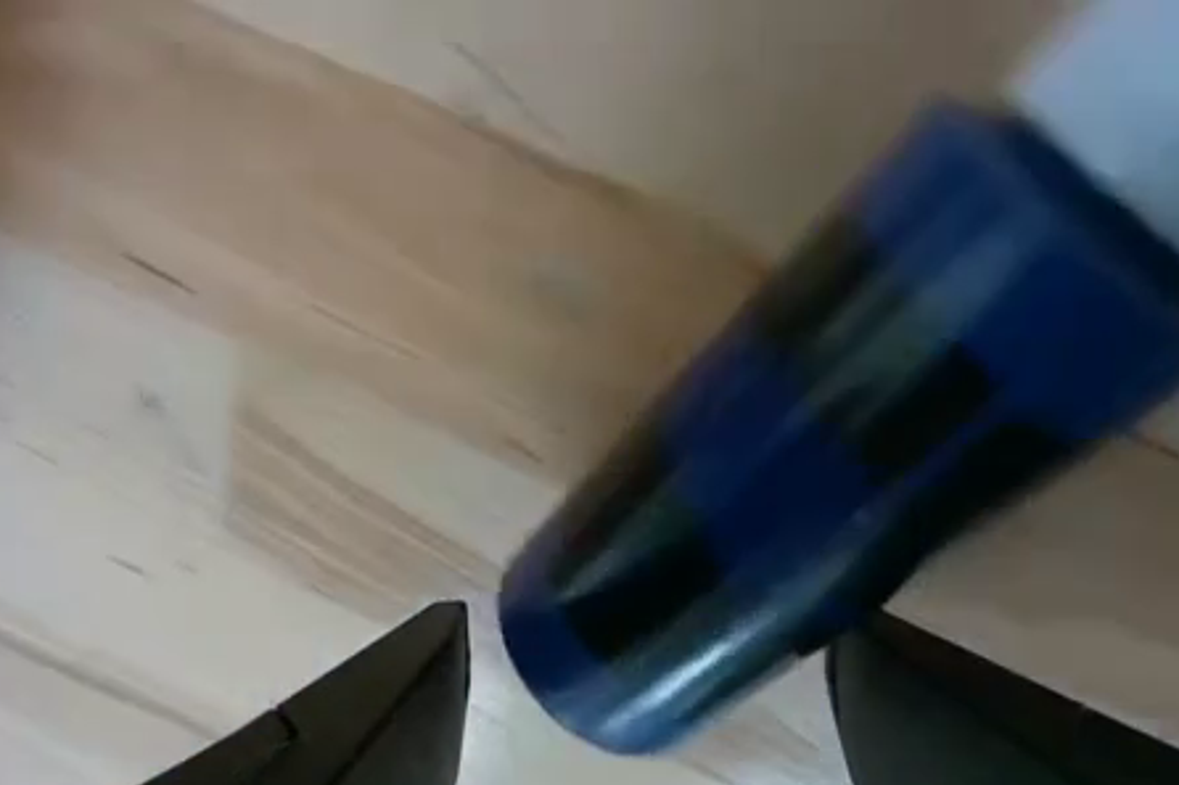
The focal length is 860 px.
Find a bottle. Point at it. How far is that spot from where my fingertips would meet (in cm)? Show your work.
Where the fingertips would meet: pixel (652, 633), depth ~ 11.0 cm
Bottle: pixel (968, 331), depth ~ 7.0 cm
Forward = object depth - fingertip depth = 7.0 - 11.0 = -4.0 cm
Right of the fingertips ~ 2.3 cm
Down from the fingertips ~ -3.2 cm
Distance = sqrt(forward**2 + right**2 + down**2) = sqrt((-4.0)**2 + 2.3**2 + (-3.2)**2) = 5.6 cm
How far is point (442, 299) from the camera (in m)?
0.116
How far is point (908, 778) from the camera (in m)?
0.086
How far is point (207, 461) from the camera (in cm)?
14.3
